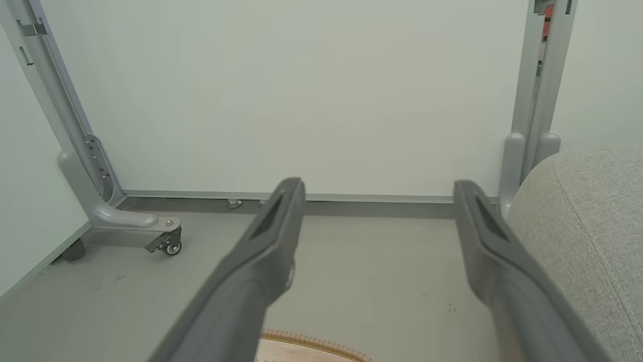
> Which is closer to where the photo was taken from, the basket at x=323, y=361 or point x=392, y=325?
basket at x=323, y=361
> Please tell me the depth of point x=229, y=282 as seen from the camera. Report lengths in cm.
8.0
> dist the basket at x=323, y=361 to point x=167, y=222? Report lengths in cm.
54.2
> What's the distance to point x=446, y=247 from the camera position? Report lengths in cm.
79.5
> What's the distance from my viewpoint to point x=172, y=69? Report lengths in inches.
31.7
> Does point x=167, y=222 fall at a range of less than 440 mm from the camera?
no
